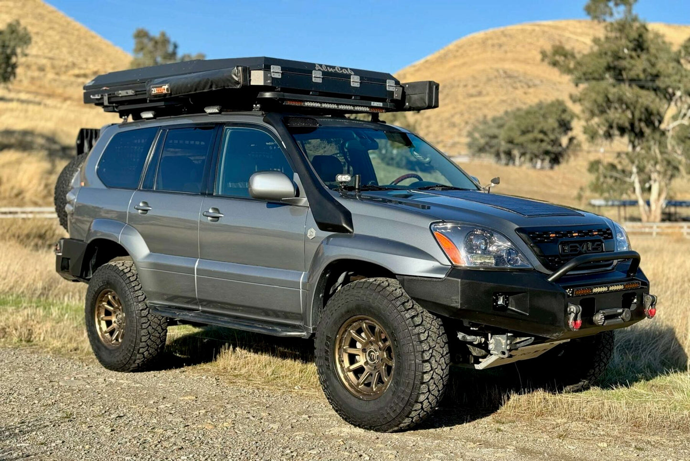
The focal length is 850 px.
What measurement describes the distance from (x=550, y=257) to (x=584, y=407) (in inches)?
56.2

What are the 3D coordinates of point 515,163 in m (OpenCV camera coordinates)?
(15.25, -6.02, 75.88)

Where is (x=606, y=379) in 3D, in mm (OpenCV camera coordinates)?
(2137, 1217, 6926)

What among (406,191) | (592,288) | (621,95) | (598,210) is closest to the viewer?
(592,288)

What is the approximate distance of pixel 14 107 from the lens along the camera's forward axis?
5606 cm

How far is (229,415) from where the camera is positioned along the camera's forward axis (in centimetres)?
574

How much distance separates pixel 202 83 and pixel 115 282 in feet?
6.17

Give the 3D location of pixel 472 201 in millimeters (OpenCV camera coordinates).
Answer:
(843, -193, 5629)

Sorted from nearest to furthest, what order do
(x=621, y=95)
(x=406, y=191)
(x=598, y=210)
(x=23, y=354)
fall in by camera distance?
(x=406, y=191) → (x=23, y=354) → (x=621, y=95) → (x=598, y=210)

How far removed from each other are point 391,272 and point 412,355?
593 millimetres

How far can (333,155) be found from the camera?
6160mm

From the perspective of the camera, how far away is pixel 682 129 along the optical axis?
1697 inches

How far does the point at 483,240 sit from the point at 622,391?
2.20m

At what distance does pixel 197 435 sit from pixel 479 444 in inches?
67.9

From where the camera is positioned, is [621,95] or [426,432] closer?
[426,432]

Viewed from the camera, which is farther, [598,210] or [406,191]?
[598,210]

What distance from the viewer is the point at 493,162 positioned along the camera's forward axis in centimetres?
7769

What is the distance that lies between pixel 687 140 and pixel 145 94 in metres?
40.1

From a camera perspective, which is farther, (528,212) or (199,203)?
(199,203)

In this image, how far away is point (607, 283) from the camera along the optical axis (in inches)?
206

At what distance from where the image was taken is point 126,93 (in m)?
7.68

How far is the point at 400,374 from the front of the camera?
16.8 ft

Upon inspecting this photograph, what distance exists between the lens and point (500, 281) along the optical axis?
16.1 feet
